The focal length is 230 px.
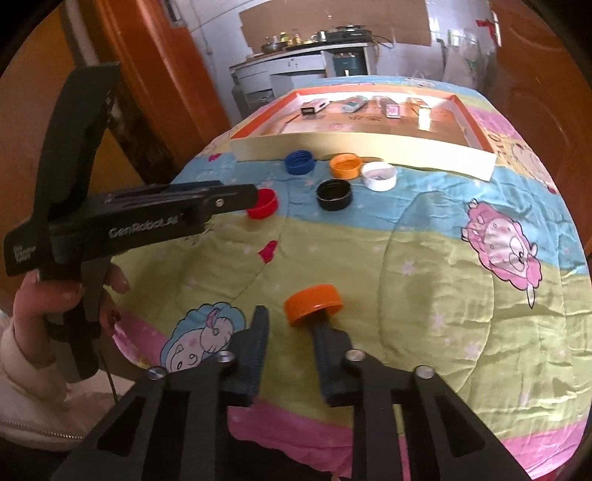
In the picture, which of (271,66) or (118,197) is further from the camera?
(271,66)

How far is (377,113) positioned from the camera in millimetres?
272

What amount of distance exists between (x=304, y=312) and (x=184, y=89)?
0.39 m

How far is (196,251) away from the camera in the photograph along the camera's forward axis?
19.1 cm

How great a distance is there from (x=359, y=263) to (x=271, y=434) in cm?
11.5

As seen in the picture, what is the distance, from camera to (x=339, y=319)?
4.87 inches

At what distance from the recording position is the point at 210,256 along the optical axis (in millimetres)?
183

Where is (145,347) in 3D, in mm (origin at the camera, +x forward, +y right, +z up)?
(142, -116, -74)

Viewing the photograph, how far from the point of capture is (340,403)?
0.217ft

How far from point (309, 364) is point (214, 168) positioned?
267 mm

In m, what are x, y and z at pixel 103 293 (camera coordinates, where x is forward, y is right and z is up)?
(0.122, -0.136, -0.028)

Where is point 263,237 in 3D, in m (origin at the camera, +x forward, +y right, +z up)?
(0.180, -0.023, 0.013)

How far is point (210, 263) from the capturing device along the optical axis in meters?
0.18

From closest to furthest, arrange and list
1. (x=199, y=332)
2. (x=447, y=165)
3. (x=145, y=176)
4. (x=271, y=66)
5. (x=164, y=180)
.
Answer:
1. (x=199, y=332)
2. (x=447, y=165)
3. (x=145, y=176)
4. (x=164, y=180)
5. (x=271, y=66)

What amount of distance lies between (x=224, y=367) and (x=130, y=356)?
13.6cm

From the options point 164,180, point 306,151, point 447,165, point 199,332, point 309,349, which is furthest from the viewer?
point 164,180

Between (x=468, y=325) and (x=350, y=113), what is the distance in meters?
0.32

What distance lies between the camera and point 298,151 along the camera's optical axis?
0.23m

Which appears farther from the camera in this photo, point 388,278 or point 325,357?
point 388,278

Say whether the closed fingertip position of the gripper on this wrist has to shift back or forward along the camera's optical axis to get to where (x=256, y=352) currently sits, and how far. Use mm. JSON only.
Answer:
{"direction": "back", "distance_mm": 44}

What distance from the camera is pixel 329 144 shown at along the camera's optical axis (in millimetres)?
209

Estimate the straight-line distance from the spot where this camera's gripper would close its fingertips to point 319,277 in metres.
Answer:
0.03

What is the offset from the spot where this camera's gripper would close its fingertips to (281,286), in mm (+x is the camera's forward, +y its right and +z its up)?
(19, -8, 15)

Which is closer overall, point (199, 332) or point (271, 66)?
point (199, 332)

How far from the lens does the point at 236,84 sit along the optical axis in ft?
5.94

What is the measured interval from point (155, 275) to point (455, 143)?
35.6 cm

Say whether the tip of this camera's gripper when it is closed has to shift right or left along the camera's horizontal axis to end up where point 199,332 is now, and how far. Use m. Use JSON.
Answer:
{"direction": "left", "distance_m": 0.064}
